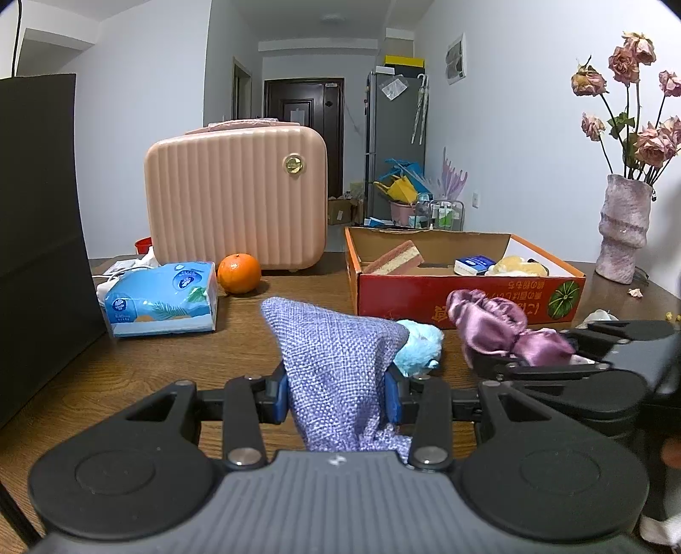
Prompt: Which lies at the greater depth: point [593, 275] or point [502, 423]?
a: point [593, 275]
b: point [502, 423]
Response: a

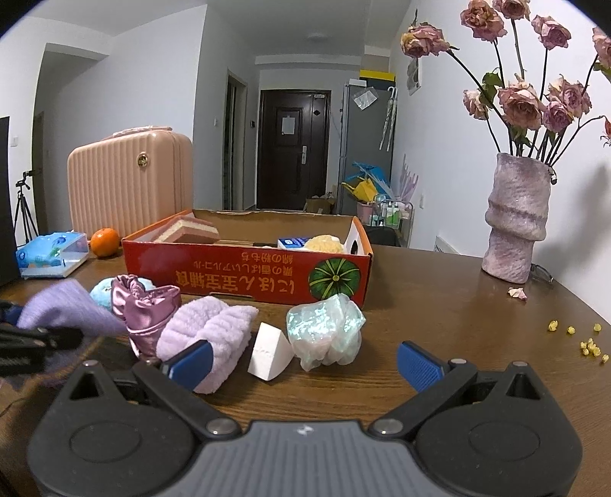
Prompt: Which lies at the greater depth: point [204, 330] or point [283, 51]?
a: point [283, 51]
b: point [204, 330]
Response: a

